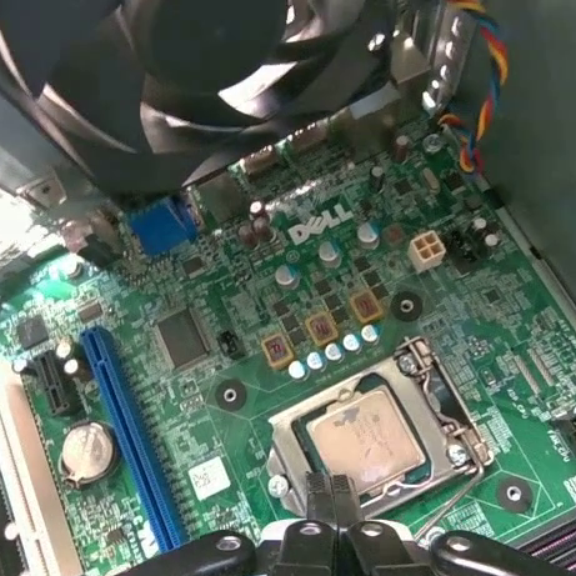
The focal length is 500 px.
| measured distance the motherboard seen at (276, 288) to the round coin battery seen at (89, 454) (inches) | 4 |
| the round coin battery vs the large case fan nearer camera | large case fan |
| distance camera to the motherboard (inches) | 8 |
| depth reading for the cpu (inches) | 7 |
